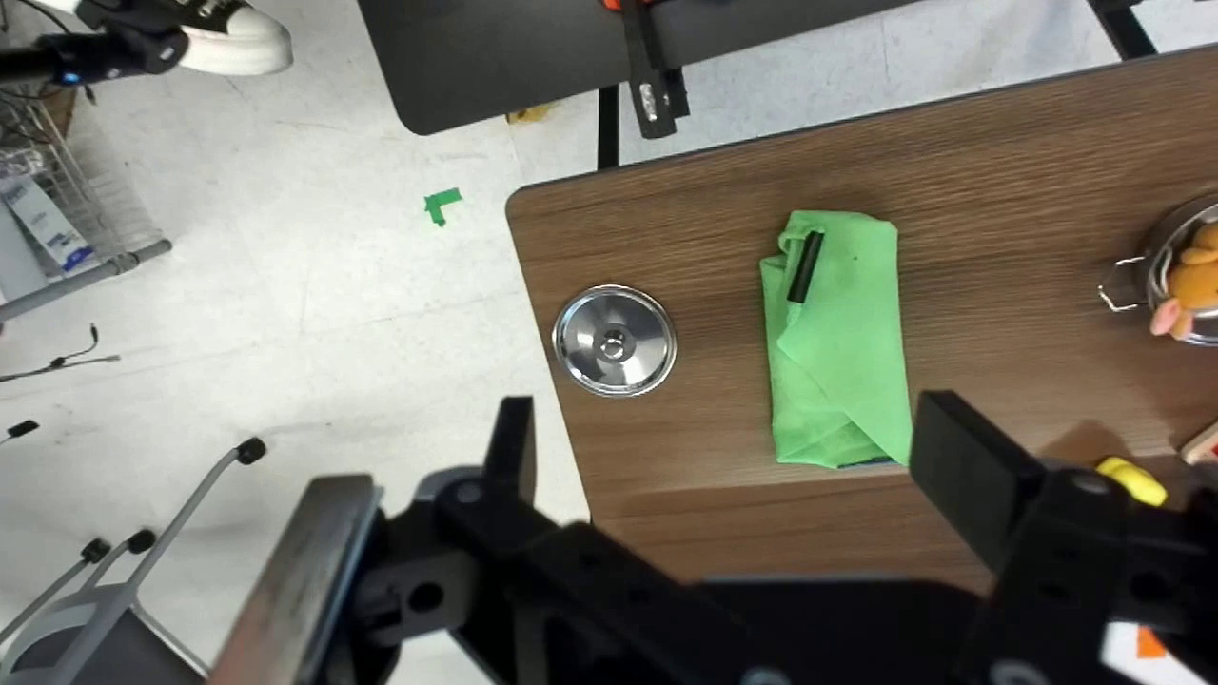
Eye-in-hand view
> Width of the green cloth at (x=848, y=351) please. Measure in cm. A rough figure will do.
Roughly 10 cm.
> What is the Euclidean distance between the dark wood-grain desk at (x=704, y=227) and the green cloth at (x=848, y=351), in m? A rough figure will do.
Roughly 0.14 m.
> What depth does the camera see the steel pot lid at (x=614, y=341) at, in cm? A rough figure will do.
Roughly 57 cm.
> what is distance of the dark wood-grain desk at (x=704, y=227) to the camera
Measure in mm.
Roughly 522 mm.
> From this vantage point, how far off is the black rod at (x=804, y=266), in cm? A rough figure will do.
Roughly 49 cm.
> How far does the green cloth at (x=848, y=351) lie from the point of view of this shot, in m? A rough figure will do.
Roughly 0.52 m.
